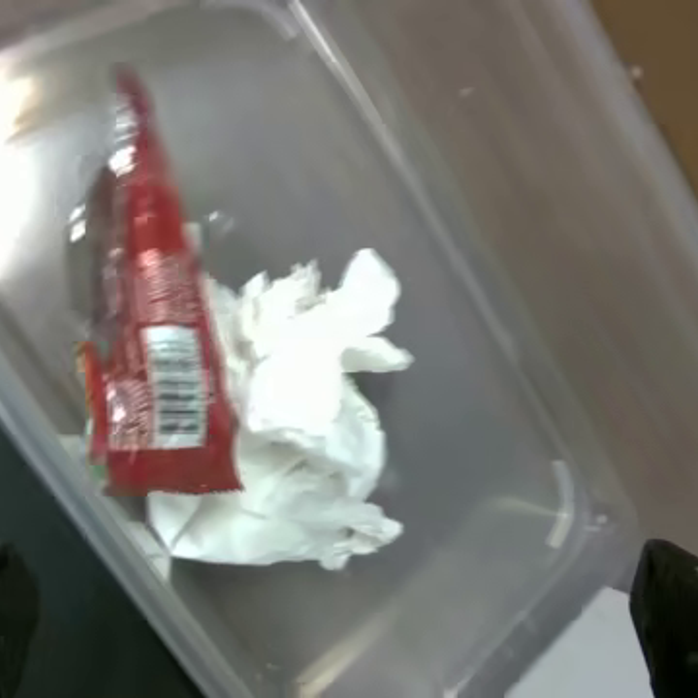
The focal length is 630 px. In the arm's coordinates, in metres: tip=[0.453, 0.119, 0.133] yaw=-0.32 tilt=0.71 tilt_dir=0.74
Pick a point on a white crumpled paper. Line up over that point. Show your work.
White crumpled paper: at (303, 437)
Going straight down, the gripper lands at: (203, 509)
Error right in the image ≈ 0.027 m
Error up in the image ≈ 0.021 m
Image right, in the arm's axes = (cos(yaw), sin(yaw)) = (cos(-0.32), sin(-0.32)) = (0.949, -0.315)
Image up, in the arm's axes = (-sin(yaw), cos(yaw)) = (0.315, 0.949)
Move = error right × image right + error up × image up = 0.027 × (0.949, -0.315) + 0.021 × (0.315, 0.949) = (0.032, 0.011) m
Goal = tip + move = (0.453, 0.119) + (0.032, 0.011) = (0.485, 0.130) m
Length of the move = √(0.032² + 0.011²) = 0.034 m
Lined up before the move (within 0.02 m)? 0.034 ≥ 0.02, so no
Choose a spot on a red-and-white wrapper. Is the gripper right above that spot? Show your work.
Red-and-white wrapper: at (150, 359)
Going straight down, the gripper lands at: (203, 509)
Error right in the image ≈ -0.019 m
Error up in the image ≈ 0.041 m
Image right, in the arm's axes = (cos(yaw), sin(yaw)) = (cos(-0.32), sin(-0.32)) = (0.949, -0.315)
Image up, in the arm's axes = (-sin(yaw), cos(yaw)) = (0.315, 0.949)
Move = error right × image right + error up × image up = -0.019 × (0.949, -0.315) + 0.041 × (0.315, 0.949) = (-0.005, 0.045) m
Goal = tip + move = (0.453, 0.119) + (-0.005, 0.045) = (0.448, 0.164) m
Length of the move = √((-0.005)² + 0.045²) = 0.045 m
Lined up (within 0.02 m)? 0.045 ≥ 0.02, so no
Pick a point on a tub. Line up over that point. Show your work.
Tub: at (565, 388)
Going straight down, the gripper lands at: (203, 509)
Error right in the image ≈ 0.165 m
Error up in the image ≈ 0.044 m
Image right, in the arm's axes = (cos(yaw), sin(yaw)) = (cos(-0.32), sin(-0.32)) = (0.949, -0.315)
Image up, in the arm's axes = (-sin(yaw), cos(yaw)) = (0.315, 0.949)
Move = error right × image right + error up × image up = 0.165 × (0.949, -0.315) + 0.044 × (0.315, 0.949) = (0.170, -0.010) m
Goal = tip + move = (0.453, 0.119) + (0.170, -0.010) = (0.623, 0.109) m
Length of the move = √(0.170² + (-0.010)²) = 0.170 m
Lined up before the move (within 0.02 m)? 0.170 ≥ 0.02, so no
